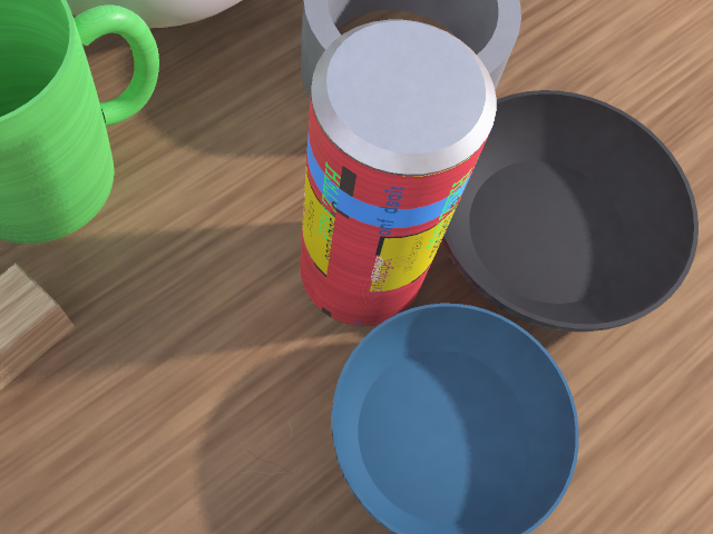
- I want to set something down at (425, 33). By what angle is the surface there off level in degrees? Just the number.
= 0
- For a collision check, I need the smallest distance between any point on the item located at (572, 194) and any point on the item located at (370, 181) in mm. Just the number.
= 4
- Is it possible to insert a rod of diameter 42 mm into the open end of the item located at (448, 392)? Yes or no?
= yes
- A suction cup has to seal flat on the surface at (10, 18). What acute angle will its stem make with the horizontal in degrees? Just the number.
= 2
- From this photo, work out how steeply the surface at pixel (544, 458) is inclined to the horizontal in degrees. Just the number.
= 52
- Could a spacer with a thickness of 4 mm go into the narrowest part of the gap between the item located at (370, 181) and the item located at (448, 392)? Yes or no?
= yes
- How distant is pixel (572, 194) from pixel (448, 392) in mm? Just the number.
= 114
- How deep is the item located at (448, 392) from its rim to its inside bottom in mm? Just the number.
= 24
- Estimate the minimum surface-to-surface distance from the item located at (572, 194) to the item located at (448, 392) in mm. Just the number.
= 4
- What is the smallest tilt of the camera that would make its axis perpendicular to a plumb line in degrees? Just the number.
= 66
